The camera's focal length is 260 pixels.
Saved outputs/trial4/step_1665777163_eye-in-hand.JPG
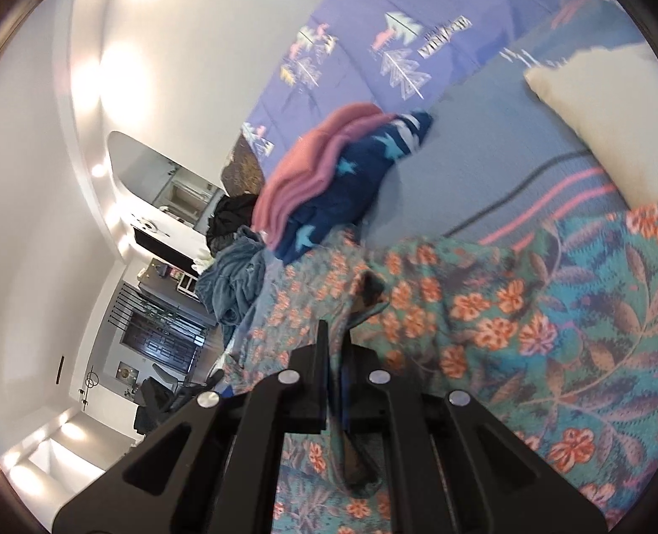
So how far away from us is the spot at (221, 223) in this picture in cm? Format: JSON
{"value_cm": 129.4}

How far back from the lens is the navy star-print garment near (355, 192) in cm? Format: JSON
{"value_cm": 27.5}

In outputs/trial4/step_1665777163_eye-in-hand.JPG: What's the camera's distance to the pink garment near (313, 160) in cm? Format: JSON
{"value_cm": 27.1}

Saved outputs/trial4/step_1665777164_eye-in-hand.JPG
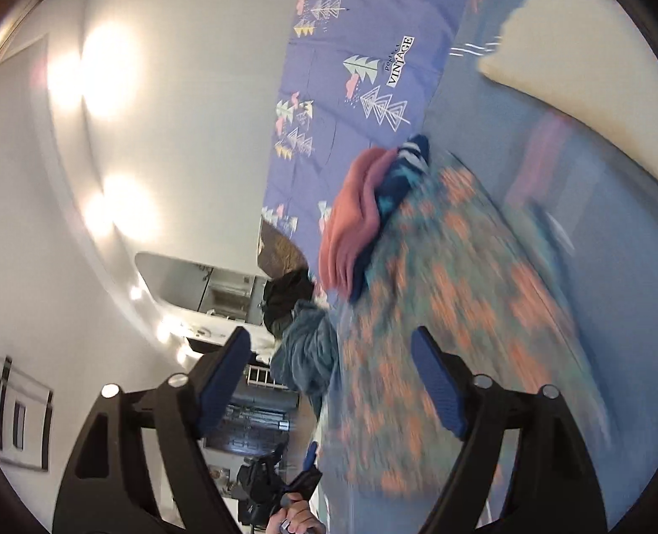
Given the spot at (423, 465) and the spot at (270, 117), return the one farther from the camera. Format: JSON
{"value": "spot at (270, 117)"}

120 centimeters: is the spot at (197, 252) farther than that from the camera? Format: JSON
{"value": true}

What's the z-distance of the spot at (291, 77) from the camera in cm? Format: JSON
{"value_cm": 86.4}

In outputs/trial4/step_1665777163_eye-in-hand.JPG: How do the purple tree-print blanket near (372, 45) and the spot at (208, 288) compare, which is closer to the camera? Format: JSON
{"value": "purple tree-print blanket near (372, 45)"}

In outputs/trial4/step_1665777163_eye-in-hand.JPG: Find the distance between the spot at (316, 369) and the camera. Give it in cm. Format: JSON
{"value_cm": 8.9}

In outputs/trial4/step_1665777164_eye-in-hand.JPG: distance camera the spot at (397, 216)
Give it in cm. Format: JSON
{"value_cm": 33.3}

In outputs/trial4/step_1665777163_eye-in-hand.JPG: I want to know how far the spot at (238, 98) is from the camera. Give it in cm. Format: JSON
{"value_cm": 112.3}

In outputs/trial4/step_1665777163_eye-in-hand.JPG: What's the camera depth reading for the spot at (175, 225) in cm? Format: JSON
{"value_cm": 284.7}

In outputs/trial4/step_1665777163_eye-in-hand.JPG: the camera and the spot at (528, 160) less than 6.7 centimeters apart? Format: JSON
{"value": false}

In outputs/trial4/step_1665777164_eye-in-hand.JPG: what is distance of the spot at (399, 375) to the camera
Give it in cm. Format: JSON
{"value_cm": 29.8}

